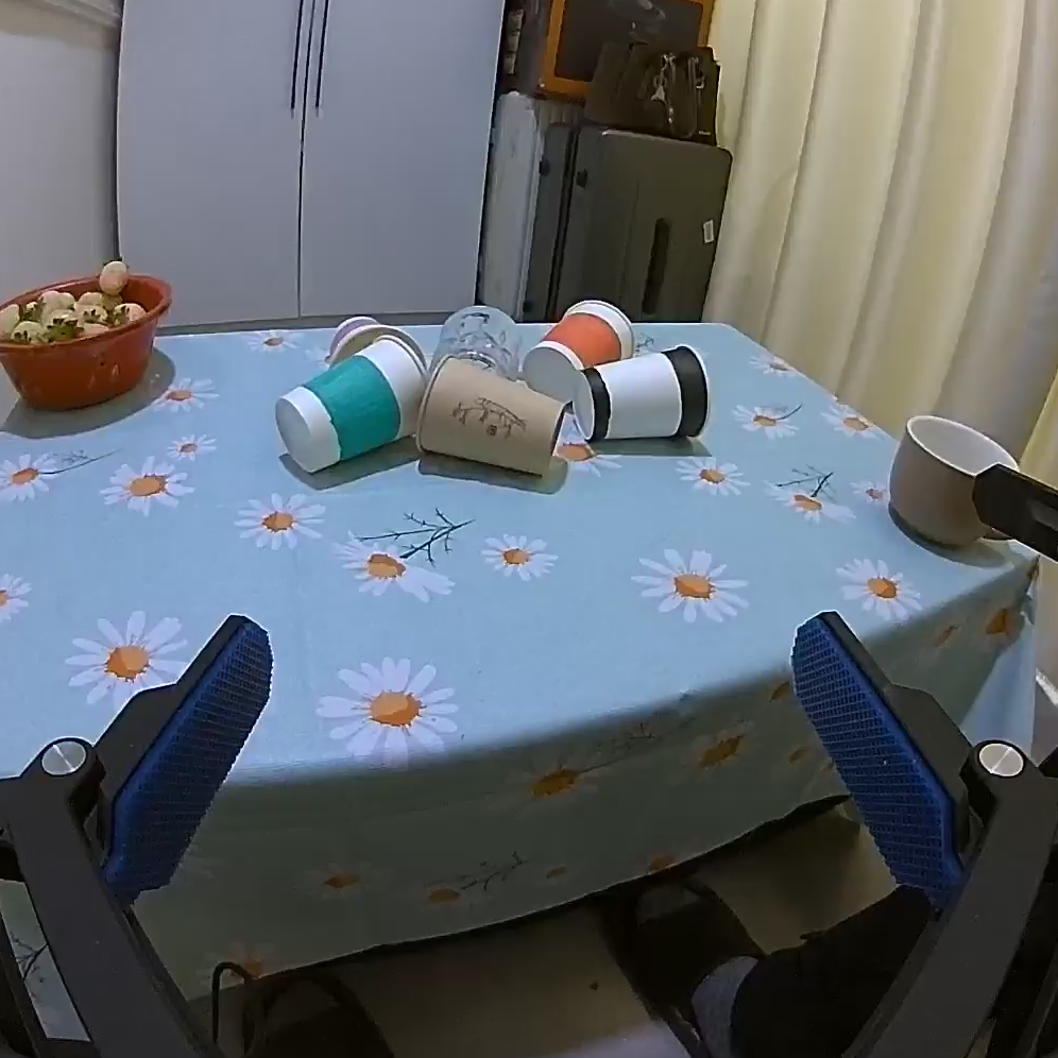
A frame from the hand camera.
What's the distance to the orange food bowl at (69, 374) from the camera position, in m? About 0.42 meters
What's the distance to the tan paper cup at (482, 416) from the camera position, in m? About 0.42 meters
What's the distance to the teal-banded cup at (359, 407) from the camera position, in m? About 0.41 meters
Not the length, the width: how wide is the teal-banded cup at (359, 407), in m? About 0.06 meters
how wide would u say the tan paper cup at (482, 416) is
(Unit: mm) About 57 millimeters
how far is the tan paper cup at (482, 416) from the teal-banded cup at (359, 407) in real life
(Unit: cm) About 8 centimeters
